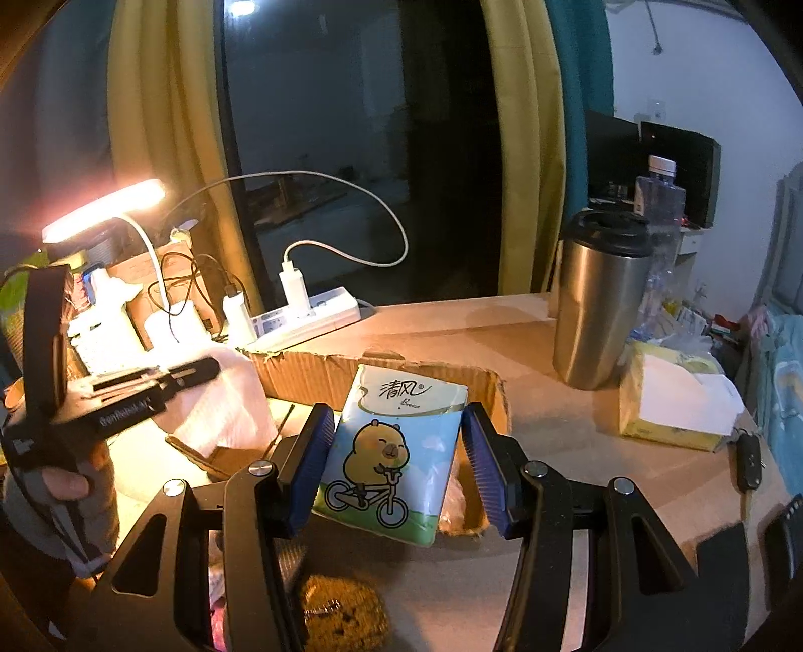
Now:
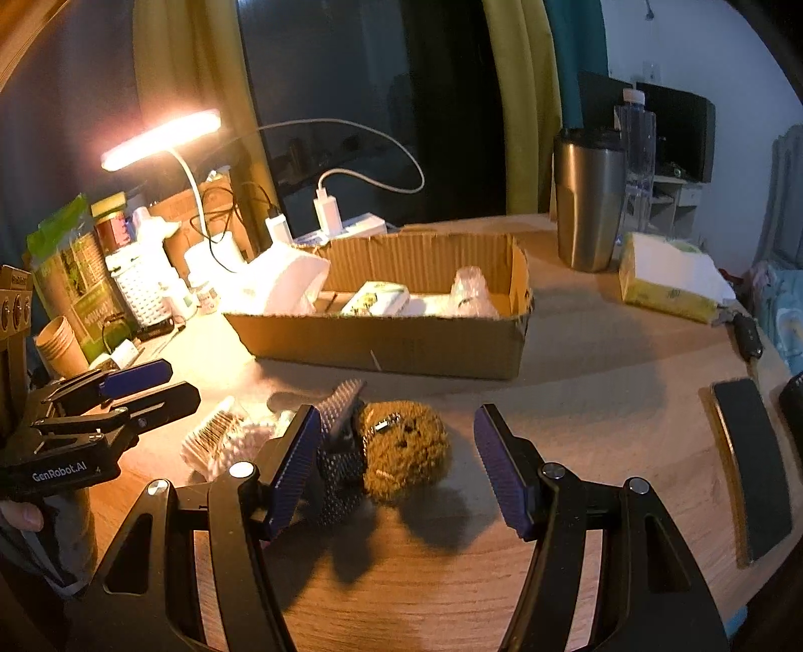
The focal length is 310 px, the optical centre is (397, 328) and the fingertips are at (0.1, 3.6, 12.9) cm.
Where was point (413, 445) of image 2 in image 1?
[350, 635]
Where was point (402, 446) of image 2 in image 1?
[339, 634]
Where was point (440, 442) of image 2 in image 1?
[378, 633]
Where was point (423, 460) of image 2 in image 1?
[359, 649]
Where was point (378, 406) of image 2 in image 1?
[320, 584]
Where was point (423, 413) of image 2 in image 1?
[363, 602]
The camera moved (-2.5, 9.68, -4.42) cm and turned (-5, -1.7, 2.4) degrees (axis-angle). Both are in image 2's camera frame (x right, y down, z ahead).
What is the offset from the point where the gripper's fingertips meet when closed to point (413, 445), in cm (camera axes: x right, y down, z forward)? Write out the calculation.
In image 1: (350, 635)
Lens distortion: too large to triangulate
Depth by eye ≈ 16.5 cm
Right of the camera ≈ 0.9 cm
Down from the camera ≈ 6.6 cm
From the fingertips = (right, down, depth) − fingertips = (0.9, 6.6, 16.5) − (0.1, 3.6, 12.9) = (0.8, 3.0, 3.6) cm
Would the fingertips close on that exact spot? no
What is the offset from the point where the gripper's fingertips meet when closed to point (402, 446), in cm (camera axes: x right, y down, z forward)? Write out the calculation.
In image 1: (339, 634)
Lens distortion: too large to triangulate
Depth by eye ≈ 16.7 cm
Right of the camera ≈ 0.3 cm
Down from the camera ≈ 6.7 cm
From the fingertips = (right, down, depth) − fingertips = (0.3, 6.7, 16.7) − (0.1, 3.6, 12.9) = (0.2, 3.1, 3.8) cm
Would the fingertips close on that exact spot? no
